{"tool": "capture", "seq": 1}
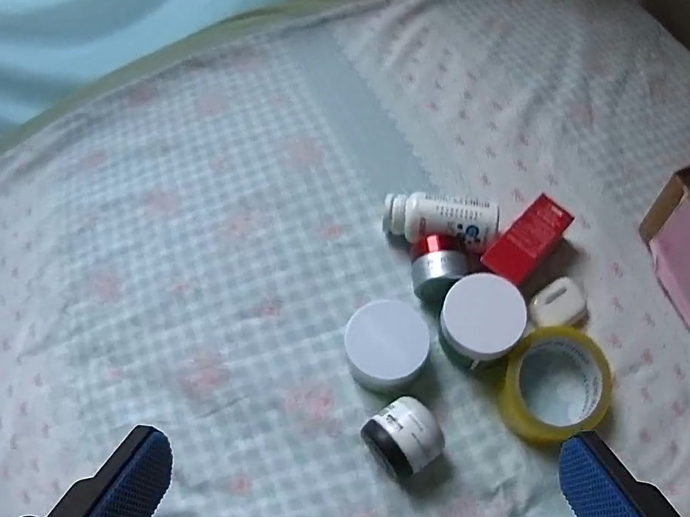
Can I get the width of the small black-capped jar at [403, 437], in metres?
0.05 metres
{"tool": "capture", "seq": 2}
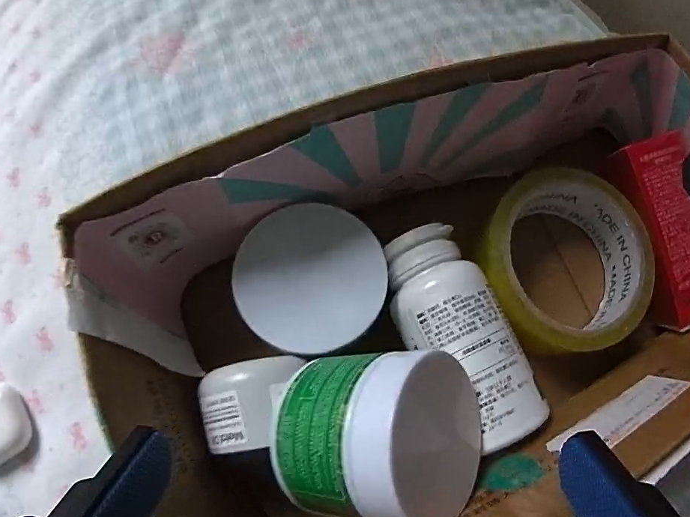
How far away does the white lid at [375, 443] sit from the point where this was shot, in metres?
0.14 metres
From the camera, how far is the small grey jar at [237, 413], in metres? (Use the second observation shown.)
0.17 metres
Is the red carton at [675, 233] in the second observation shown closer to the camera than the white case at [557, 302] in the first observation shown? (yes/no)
yes
